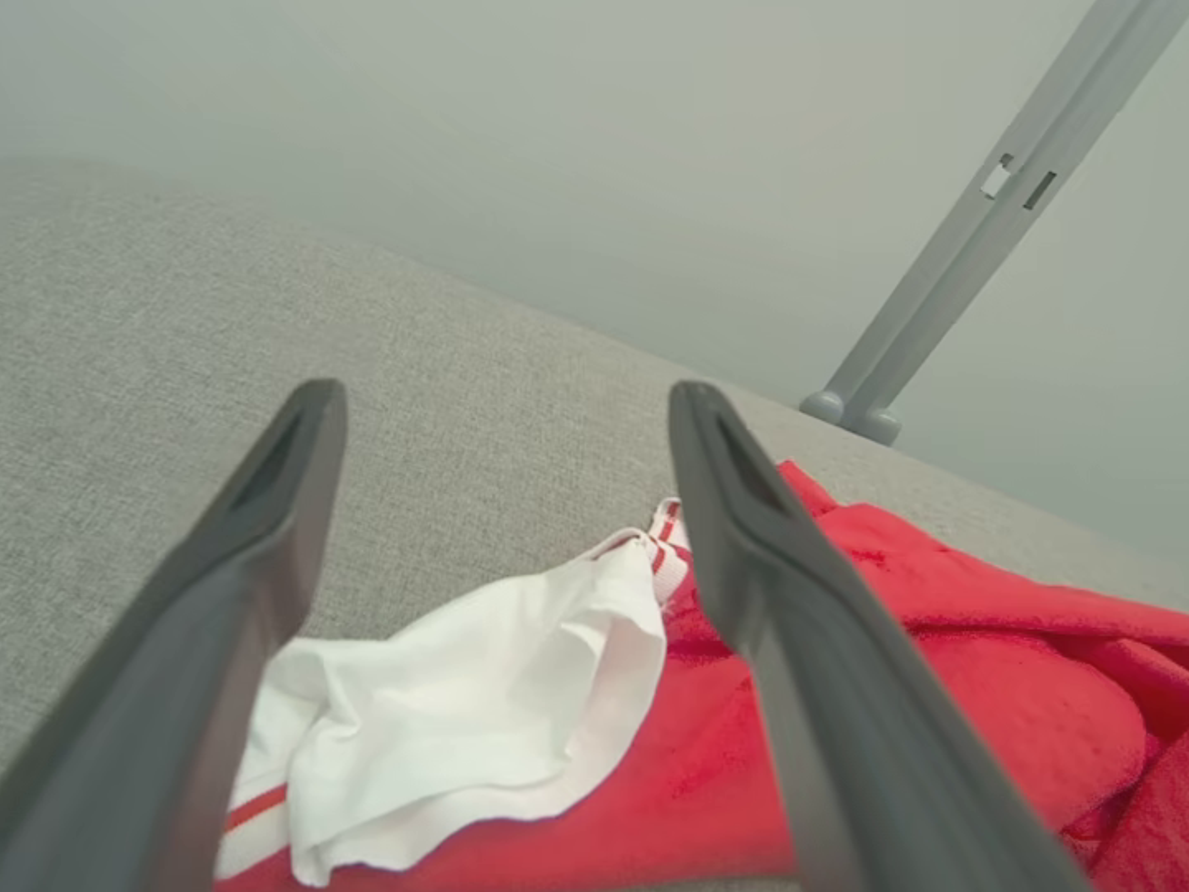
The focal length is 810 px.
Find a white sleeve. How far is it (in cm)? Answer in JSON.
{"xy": [483, 694], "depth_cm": 21.0}
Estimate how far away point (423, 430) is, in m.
0.325
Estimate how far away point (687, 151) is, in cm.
68.5
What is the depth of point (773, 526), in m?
0.080
